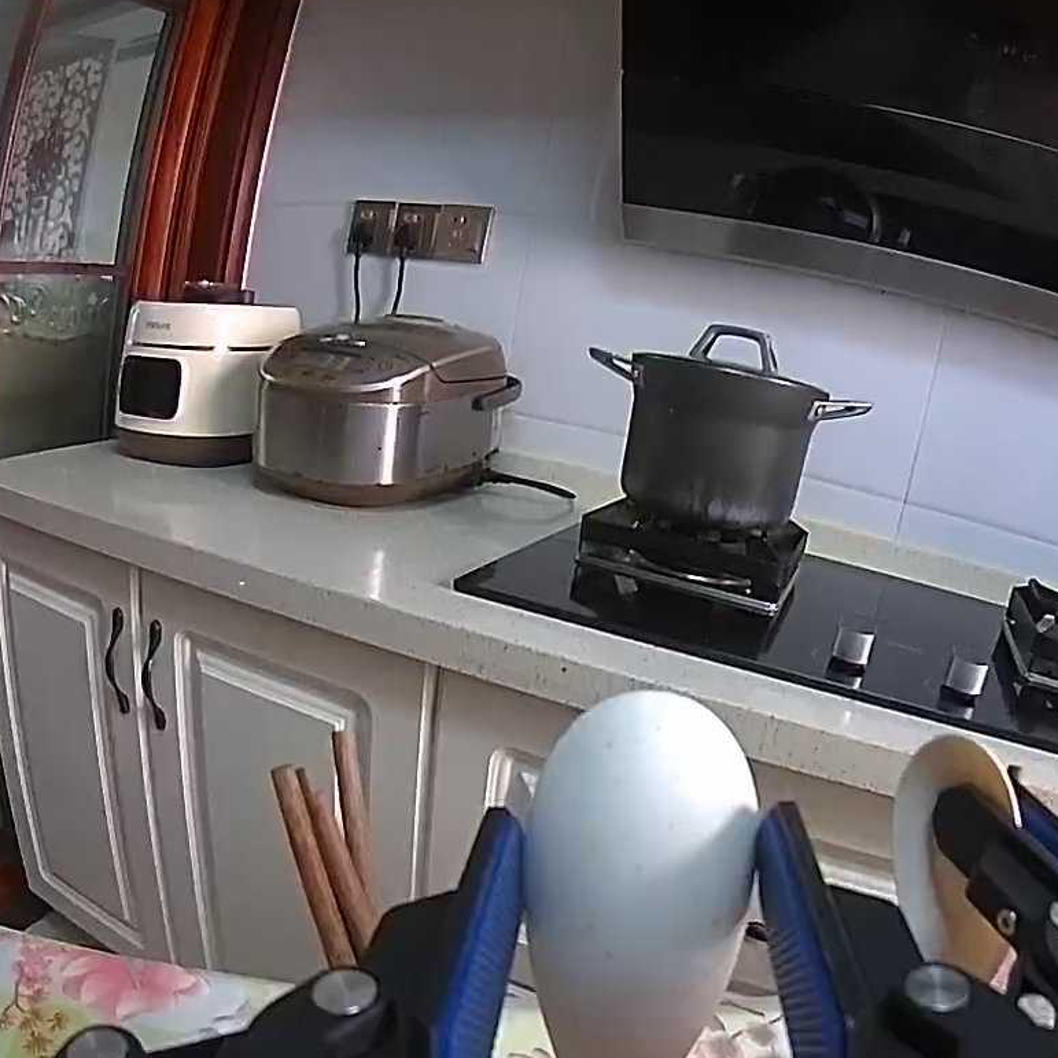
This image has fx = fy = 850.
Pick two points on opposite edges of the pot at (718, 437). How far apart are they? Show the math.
Physical span ≈ 25.5 cm
Edge pixels: (626, 448), (866, 402)
Span in the image = √((866 - 626)² + (448 - 402)²) = 244 px
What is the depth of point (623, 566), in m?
0.845
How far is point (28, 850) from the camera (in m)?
1.032
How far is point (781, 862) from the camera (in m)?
0.110
